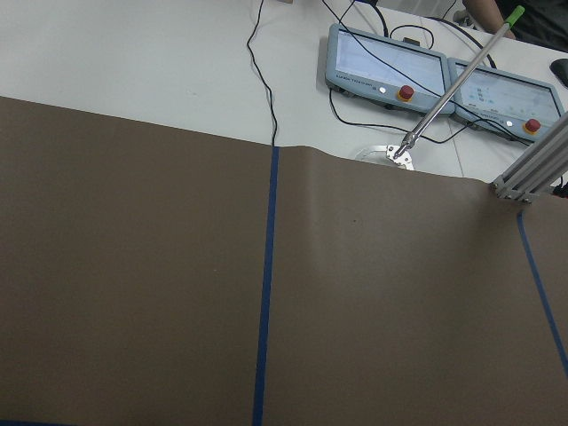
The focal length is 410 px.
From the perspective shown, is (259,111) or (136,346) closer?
(136,346)

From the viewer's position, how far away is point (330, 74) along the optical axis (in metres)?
0.871

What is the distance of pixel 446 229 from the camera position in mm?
609

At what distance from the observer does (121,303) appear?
0.449m

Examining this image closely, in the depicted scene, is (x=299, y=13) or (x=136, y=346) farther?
(x=299, y=13)

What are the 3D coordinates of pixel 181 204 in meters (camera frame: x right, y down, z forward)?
(-0.133, -0.014, 0.534)

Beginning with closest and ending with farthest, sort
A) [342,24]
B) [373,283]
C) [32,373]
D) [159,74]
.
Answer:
[32,373] → [373,283] → [159,74] → [342,24]

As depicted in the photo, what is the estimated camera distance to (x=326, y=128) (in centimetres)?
82.6

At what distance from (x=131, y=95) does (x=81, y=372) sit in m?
0.522

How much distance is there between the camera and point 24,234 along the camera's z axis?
467 millimetres

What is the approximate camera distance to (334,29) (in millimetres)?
961

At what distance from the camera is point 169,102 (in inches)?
30.34

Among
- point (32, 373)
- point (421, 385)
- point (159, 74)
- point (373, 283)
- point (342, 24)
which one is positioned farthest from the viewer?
point (342, 24)

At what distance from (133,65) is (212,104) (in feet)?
0.572

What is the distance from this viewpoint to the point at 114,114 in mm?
726

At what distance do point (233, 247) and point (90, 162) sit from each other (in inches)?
8.62

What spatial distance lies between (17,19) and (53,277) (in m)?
0.631

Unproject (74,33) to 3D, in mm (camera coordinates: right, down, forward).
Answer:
(-417, -361, 814)

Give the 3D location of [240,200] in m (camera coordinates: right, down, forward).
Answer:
(-0.060, -0.021, 0.558)

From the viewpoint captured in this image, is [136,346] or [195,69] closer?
[136,346]

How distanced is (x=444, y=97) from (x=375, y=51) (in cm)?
19.8

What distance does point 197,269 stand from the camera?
0.490m

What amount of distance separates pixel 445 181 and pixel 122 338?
20.48 inches
